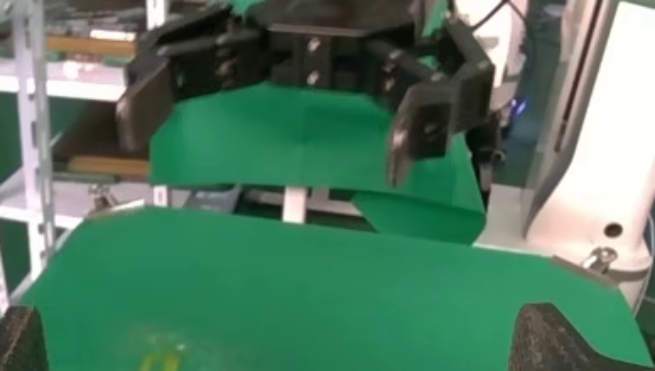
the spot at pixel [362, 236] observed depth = 86.1 cm
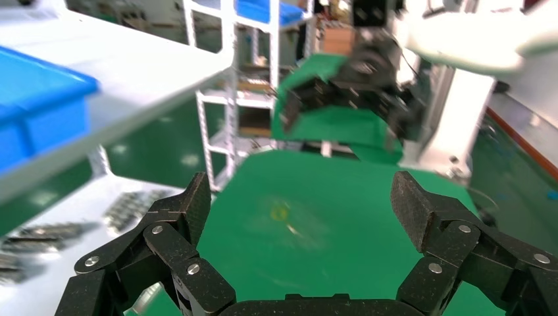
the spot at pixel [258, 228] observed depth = 58.6 cm
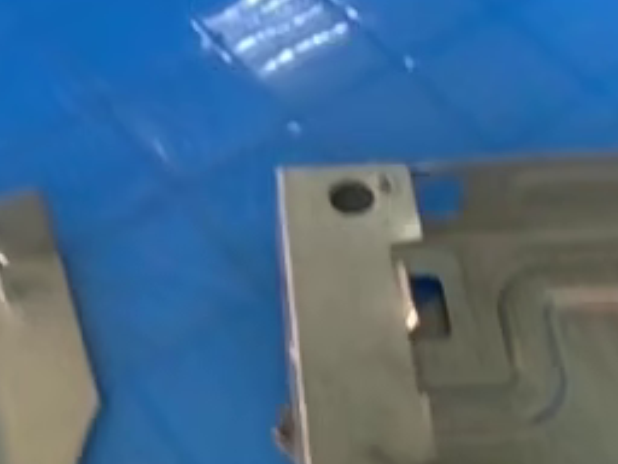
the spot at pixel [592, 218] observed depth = 21.3 cm
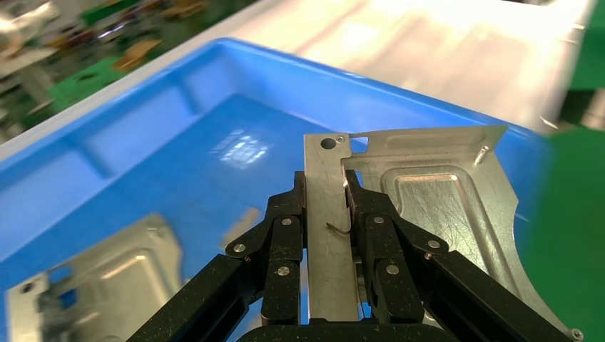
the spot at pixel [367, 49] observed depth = 47.0 cm
